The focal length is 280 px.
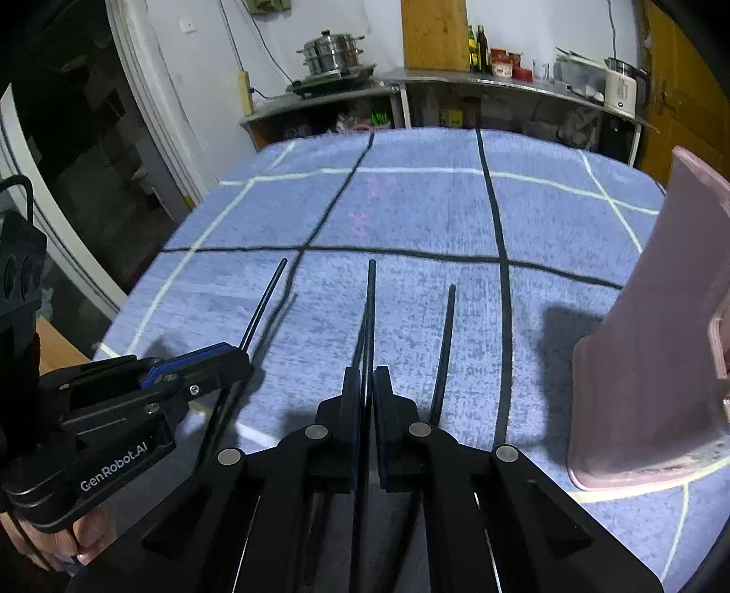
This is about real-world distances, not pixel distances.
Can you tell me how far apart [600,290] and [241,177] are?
0.494 metres

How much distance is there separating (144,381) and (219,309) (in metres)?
0.119

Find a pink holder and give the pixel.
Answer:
(648, 342)

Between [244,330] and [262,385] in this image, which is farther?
[244,330]

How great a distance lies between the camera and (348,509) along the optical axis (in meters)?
0.117

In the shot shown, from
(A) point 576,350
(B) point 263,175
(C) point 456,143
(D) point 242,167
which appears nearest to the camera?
(A) point 576,350

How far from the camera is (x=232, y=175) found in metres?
0.412

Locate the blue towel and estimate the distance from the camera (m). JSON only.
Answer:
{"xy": [456, 205], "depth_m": 0.243}

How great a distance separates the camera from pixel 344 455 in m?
0.071

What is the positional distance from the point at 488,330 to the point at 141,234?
303.9 cm

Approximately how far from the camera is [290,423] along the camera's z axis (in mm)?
153

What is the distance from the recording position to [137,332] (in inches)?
8.95

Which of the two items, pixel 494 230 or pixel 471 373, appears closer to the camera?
pixel 471 373

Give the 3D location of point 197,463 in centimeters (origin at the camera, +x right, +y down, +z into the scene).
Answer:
(-11.0, 10.4, 14.2)

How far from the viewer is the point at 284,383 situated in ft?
0.557

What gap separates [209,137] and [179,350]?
1.131 meters

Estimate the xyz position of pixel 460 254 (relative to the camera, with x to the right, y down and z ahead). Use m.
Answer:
(0.075, -0.040, 0.204)

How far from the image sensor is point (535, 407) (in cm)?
12.8

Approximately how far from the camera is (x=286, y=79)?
114.4 centimetres
